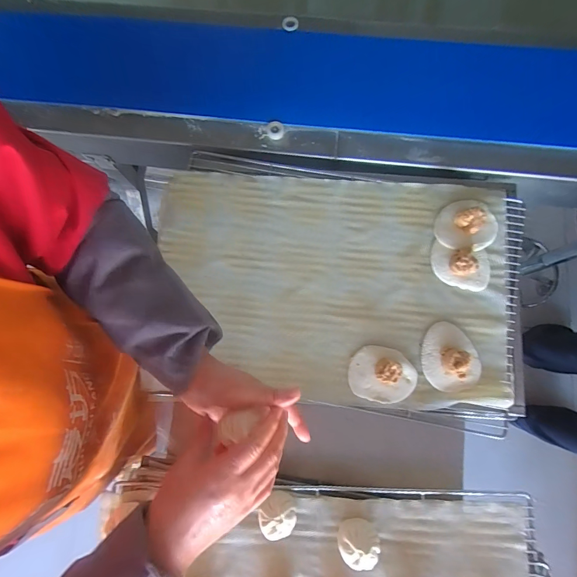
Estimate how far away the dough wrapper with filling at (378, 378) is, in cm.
52.3
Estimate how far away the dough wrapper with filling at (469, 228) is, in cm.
55.3
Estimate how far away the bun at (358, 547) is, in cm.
44.5
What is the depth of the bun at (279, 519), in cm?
45.2
